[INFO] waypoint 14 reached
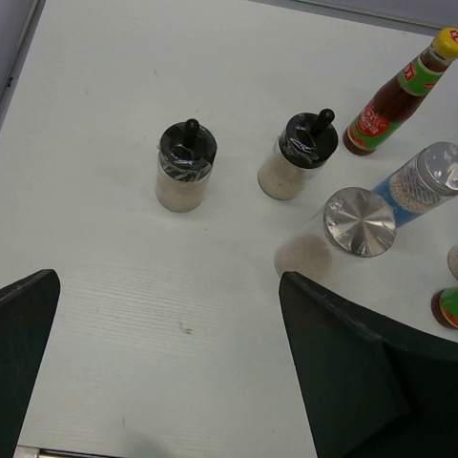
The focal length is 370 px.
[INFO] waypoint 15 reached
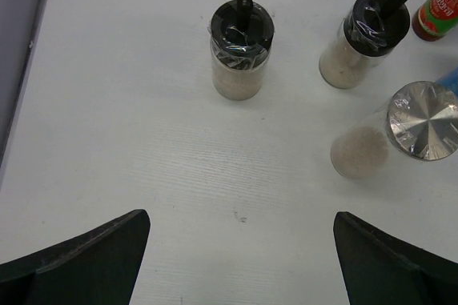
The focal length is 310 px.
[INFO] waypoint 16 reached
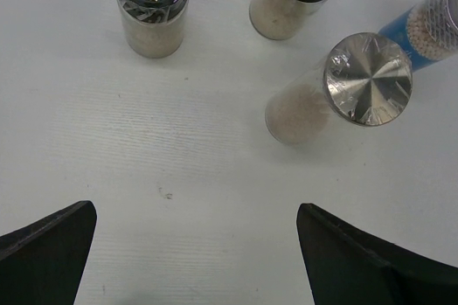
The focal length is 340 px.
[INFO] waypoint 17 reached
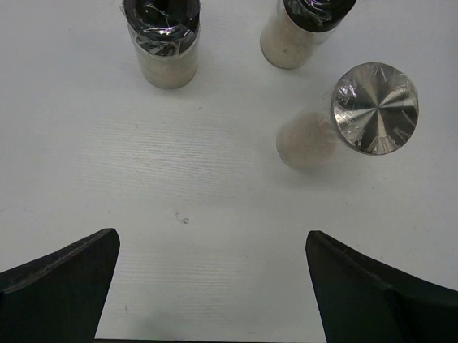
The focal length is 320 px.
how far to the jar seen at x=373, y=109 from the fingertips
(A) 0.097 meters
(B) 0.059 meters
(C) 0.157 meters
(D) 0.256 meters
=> (C)
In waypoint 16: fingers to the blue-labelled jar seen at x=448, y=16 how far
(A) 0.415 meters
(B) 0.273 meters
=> (B)
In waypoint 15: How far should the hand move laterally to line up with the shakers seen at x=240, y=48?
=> Left: 0.007 meters.
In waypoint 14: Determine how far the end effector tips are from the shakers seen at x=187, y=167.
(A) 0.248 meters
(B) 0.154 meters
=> (A)
